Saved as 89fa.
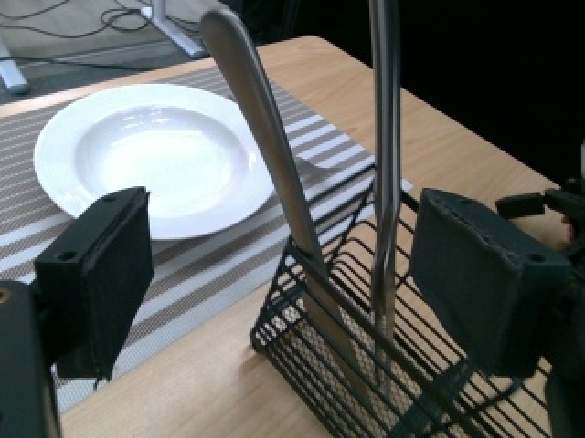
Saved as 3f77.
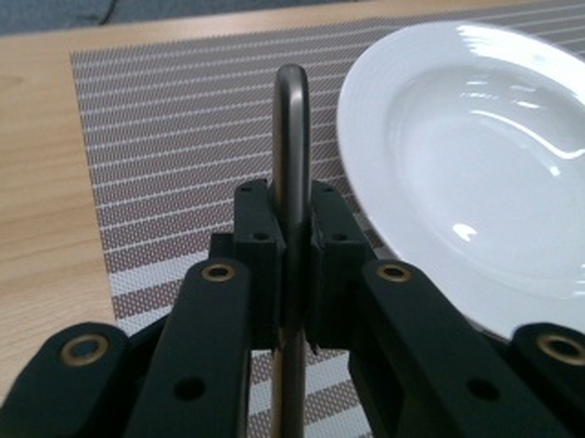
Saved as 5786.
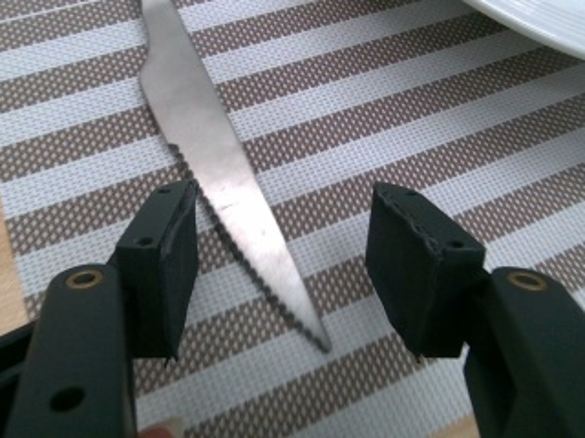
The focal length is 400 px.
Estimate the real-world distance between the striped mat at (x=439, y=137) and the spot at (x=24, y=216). 0.128 m
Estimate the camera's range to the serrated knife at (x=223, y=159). 0.117 m
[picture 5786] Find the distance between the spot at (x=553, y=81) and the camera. 0.150 m
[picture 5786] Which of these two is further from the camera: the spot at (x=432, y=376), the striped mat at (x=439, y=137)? the striped mat at (x=439, y=137)
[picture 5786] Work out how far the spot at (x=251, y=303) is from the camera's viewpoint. 0.106 m
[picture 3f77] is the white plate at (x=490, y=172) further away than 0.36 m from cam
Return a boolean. false
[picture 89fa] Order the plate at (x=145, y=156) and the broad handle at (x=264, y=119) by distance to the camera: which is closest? the broad handle
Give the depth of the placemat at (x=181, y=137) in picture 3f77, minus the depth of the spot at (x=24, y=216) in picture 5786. 0.123 m
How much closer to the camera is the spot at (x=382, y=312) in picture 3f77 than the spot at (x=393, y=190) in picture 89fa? 0.135 m
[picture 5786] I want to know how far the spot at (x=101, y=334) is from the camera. 0.055 m
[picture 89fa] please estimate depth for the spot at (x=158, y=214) 0.328 m
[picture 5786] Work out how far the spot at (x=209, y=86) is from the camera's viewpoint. 0.124 m
